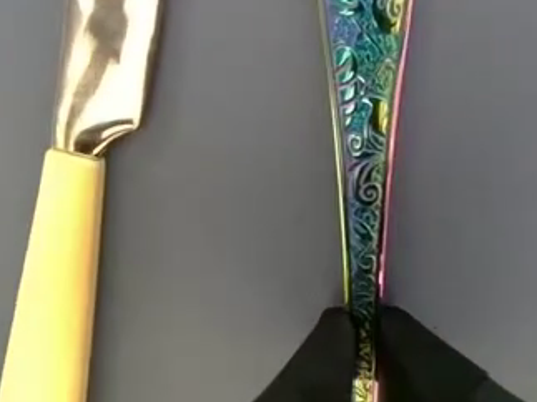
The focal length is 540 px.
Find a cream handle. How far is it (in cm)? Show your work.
Pixel: (49, 344)
Opposite edges: (19, 293), (93, 302)
Apparent span = √((93 − 19)² + (302 − 293)²) = 75 px
Real span ≈ 1.4 cm
Distance = focal length × real span / apparent span = 540 × 1.4 / 75 = 10.1 cm
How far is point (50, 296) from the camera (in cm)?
9.9
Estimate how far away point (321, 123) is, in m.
0.08
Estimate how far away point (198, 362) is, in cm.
10.2
